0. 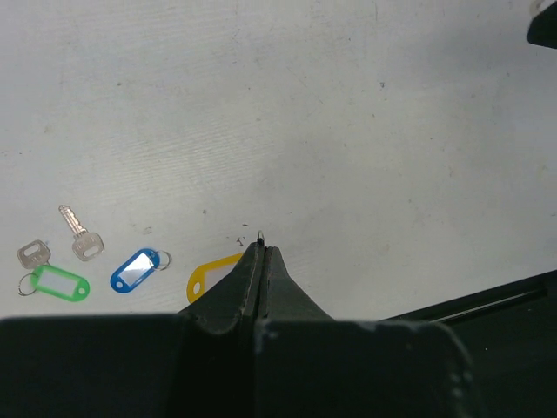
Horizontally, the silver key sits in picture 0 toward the left.
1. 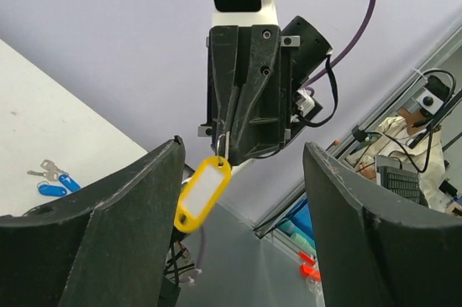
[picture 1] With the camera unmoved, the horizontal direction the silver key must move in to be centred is right.
